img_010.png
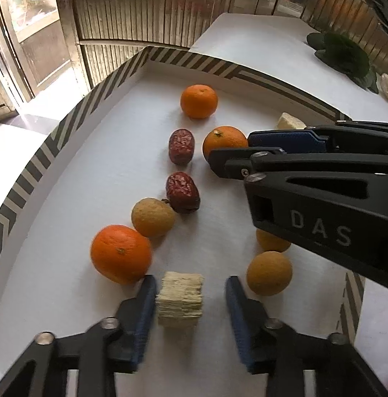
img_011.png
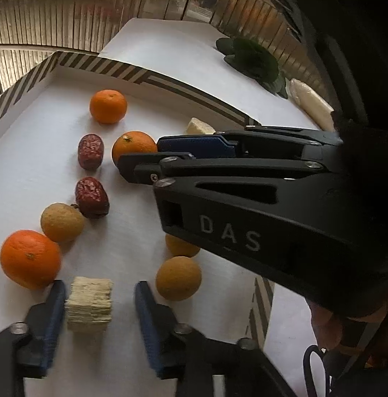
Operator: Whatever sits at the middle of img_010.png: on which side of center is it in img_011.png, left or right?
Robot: left
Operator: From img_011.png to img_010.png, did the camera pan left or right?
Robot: left
